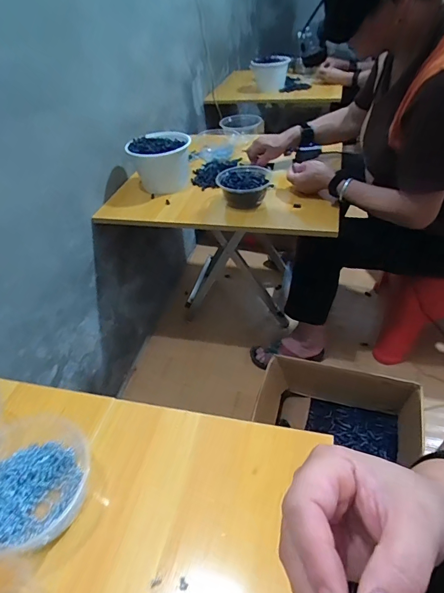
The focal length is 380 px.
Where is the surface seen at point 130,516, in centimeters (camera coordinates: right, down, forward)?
(-10.4, 25.0, 43.8)

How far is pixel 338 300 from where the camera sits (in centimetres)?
133.7

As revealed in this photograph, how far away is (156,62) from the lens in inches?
45.98

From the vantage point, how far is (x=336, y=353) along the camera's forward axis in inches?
46.51

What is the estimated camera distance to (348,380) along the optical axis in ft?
3.080

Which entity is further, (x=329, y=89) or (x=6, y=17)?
(x=329, y=89)

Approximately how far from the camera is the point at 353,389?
3.105ft

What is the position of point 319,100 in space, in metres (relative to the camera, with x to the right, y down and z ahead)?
(0.398, -0.795, 1.563)

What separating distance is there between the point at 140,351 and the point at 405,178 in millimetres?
1003

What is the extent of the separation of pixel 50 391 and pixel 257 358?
0.708m

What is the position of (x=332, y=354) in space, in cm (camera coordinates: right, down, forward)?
(33.8, 17.8, 117.5)

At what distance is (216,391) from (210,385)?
0.025 metres

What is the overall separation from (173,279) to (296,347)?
543 millimetres

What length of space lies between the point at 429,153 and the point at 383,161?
0.117 meters

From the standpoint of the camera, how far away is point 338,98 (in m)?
1.469

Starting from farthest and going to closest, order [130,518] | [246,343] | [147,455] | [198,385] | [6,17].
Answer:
[246,343], [198,385], [6,17], [147,455], [130,518]

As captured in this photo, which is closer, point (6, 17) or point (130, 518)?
point (130, 518)

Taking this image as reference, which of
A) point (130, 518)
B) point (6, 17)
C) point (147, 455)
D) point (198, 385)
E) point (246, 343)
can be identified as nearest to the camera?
point (130, 518)

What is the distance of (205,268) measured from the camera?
1.521 meters

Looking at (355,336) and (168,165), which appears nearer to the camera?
(168,165)

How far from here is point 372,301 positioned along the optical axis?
1380 mm

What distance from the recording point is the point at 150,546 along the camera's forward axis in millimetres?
414

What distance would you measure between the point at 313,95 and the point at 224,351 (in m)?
1.099
